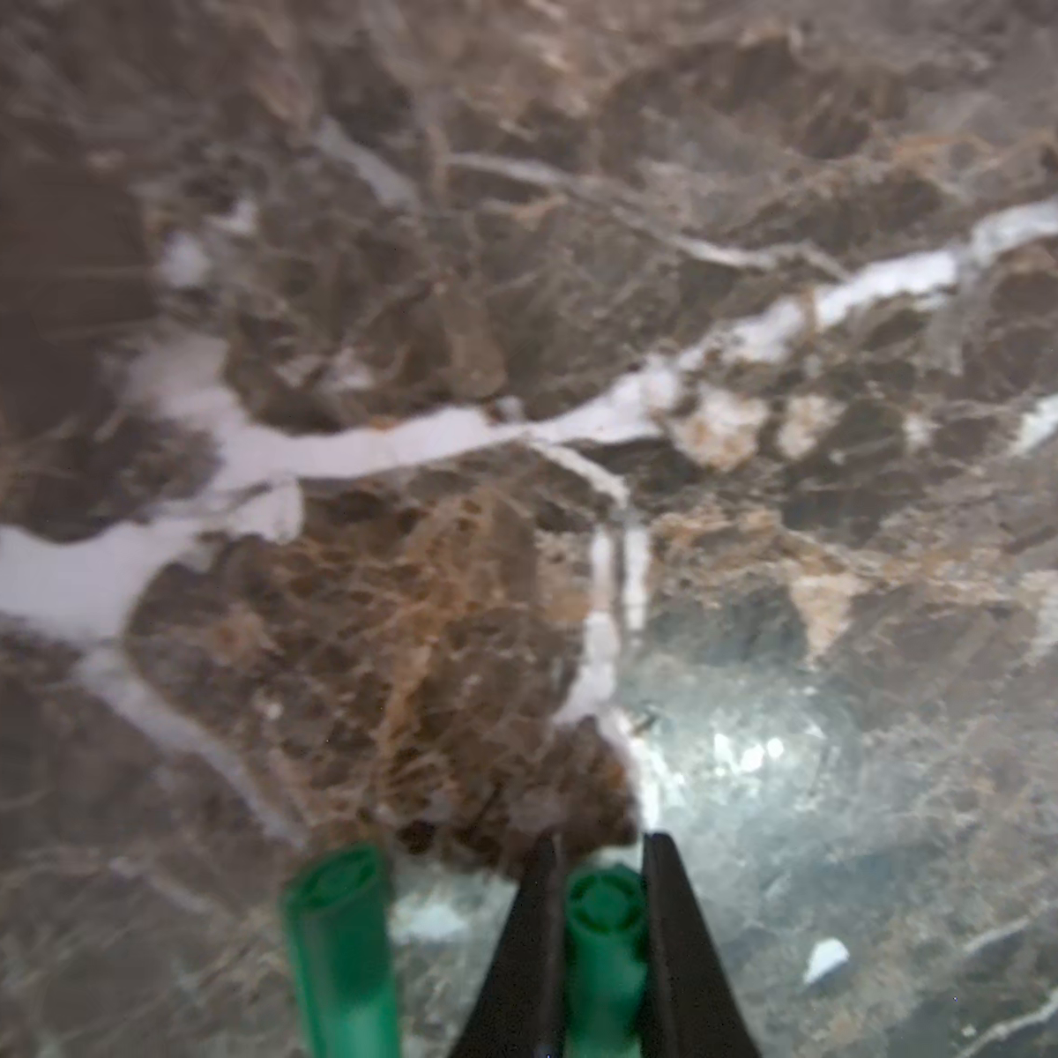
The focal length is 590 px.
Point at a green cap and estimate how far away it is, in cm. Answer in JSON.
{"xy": [337, 897], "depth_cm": 8.0}
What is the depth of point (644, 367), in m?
0.081
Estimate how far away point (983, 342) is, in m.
0.093
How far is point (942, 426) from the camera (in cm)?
9.5
